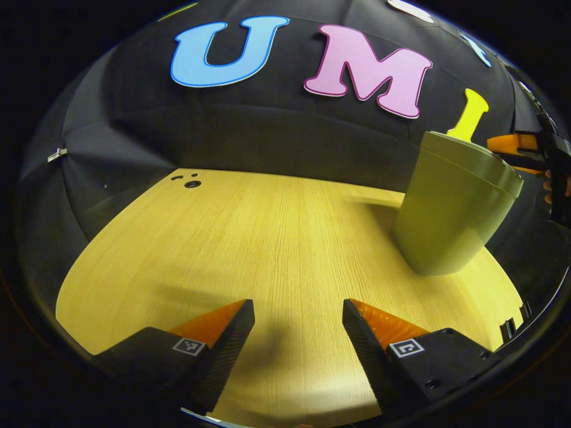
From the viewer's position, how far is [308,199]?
21.29 inches

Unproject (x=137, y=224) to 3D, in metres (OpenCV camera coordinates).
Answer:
(-0.353, 0.024, 0.351)

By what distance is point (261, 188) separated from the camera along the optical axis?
1.861 feet

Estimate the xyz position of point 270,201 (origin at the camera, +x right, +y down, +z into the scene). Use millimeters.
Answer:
(-41, -39, 505)

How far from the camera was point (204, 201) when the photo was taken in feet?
1.546

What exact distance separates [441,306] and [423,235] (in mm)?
175

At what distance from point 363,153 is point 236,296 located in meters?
0.556

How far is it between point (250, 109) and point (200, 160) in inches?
10.31

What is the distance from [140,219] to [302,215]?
1.343 ft

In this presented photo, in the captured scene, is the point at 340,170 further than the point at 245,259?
Yes

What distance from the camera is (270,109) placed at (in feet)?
1.501

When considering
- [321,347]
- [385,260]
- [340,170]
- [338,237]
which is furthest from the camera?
[340,170]

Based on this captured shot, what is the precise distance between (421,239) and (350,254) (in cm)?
15.4

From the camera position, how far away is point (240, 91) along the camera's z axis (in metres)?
0.411

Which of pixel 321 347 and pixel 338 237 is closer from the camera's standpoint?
pixel 321 347

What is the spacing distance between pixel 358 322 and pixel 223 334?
8.8 centimetres

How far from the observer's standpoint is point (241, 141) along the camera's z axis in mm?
537

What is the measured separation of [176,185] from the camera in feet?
1.767

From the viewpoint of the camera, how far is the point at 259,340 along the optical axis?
0.629 feet

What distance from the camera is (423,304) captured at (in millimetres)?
249

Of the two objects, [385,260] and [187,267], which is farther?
[385,260]

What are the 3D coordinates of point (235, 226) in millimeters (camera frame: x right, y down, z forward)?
(-107, 29, 397)

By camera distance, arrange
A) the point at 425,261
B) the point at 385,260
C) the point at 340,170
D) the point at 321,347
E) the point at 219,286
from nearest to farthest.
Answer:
the point at 321,347 < the point at 219,286 < the point at 425,261 < the point at 385,260 < the point at 340,170
